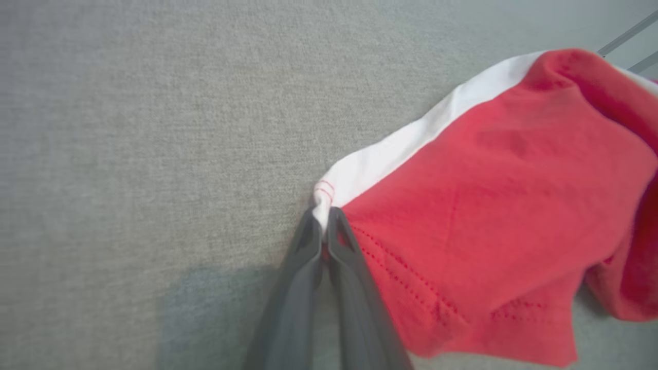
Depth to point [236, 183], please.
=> around 9.7 centimeters
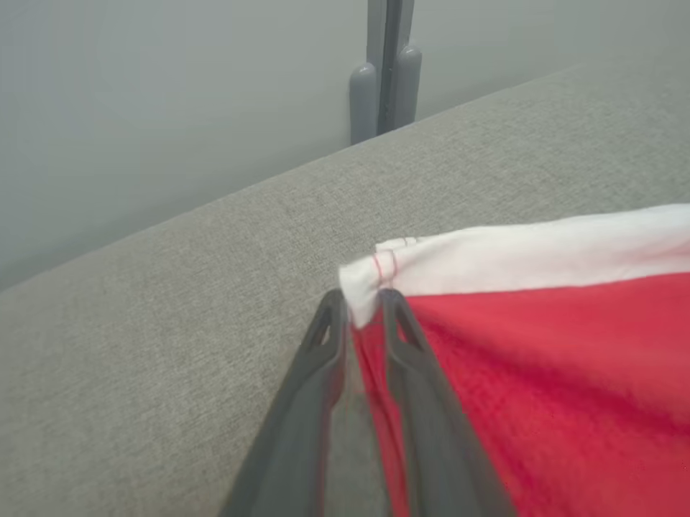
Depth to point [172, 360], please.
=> around 13.3 centimeters
